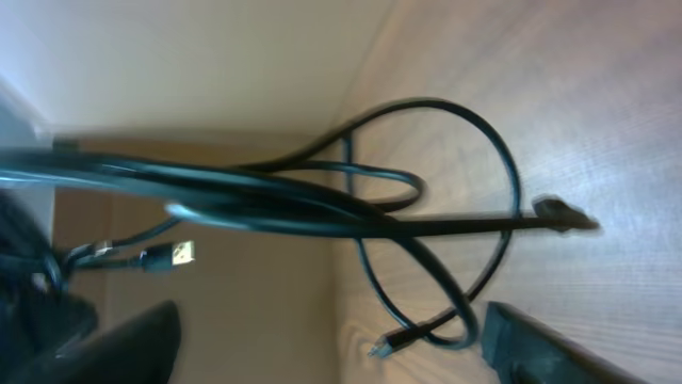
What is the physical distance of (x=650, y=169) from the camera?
229 millimetres

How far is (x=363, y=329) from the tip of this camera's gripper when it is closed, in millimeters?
718

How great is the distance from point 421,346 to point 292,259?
1.767 feet

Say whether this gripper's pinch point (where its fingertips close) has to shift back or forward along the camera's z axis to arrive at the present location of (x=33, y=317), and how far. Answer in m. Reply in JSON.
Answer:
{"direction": "forward", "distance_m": 0.124}

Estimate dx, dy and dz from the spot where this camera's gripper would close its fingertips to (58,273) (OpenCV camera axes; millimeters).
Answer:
(-147, 9, 86)

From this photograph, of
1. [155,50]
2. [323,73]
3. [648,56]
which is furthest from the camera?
[323,73]

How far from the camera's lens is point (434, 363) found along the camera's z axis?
1.590 ft

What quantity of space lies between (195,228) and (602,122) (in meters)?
0.936

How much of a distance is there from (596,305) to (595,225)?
6.2cm

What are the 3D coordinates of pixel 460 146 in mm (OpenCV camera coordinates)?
(154, -56, 430)

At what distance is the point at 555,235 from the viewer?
299 mm

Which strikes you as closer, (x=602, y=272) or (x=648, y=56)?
(x=648, y=56)

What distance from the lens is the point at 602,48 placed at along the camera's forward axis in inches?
10.24

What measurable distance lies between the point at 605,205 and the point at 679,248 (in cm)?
5.1

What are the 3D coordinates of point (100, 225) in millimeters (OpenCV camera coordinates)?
(-643, 93, 930)

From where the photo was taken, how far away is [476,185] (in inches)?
15.76

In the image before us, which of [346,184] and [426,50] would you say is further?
[346,184]

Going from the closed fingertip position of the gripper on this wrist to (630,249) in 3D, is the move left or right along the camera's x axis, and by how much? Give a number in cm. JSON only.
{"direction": "right", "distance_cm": 20.6}

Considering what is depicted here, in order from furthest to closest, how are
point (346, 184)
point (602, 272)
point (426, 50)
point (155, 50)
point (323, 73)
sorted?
point (346, 184), point (323, 73), point (155, 50), point (426, 50), point (602, 272)

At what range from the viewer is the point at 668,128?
0.721 ft

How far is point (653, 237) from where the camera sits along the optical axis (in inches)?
8.95

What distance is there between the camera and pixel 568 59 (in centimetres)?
28.7

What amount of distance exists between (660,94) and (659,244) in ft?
0.323

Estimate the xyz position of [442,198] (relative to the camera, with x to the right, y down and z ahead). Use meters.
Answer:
(0.142, 0.010, 0.466)

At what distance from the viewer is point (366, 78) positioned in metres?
0.749

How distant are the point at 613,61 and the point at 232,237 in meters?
0.906

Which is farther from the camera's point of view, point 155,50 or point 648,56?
point 155,50
